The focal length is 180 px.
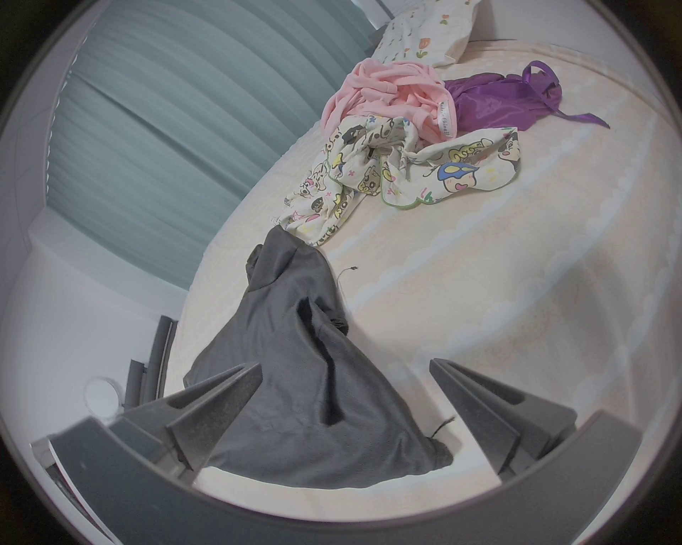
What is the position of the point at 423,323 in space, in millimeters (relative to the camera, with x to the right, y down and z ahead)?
(63, 39, 131)

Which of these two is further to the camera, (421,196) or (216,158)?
(216,158)

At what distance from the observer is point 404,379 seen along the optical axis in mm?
121

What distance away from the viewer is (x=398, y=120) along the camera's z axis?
0.158 metres

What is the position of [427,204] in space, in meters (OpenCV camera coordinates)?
(0.089, -0.071, 0.172)

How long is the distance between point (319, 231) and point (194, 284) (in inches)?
48.80

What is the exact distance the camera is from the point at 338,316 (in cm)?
17.1

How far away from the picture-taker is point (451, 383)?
0.067m

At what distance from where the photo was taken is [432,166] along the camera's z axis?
0.539ft

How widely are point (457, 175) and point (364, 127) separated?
124 millimetres

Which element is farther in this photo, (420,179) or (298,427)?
(420,179)

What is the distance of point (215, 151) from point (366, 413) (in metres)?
1.694

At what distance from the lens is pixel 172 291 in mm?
1887

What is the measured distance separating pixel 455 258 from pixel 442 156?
10.8cm

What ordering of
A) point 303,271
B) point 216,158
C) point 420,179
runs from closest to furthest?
point 420,179 < point 303,271 < point 216,158

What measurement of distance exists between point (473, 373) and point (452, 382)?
10mm

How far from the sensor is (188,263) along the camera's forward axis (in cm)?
178.0

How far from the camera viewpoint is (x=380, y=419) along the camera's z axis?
0.105 metres

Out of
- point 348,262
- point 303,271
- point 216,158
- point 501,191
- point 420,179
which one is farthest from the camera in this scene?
point 216,158

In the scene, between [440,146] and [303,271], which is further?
[303,271]

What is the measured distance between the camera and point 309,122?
1086 mm

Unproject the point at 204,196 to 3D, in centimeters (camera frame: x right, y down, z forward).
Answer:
(-118.3, -66.3, 129.6)

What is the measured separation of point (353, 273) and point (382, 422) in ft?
0.460
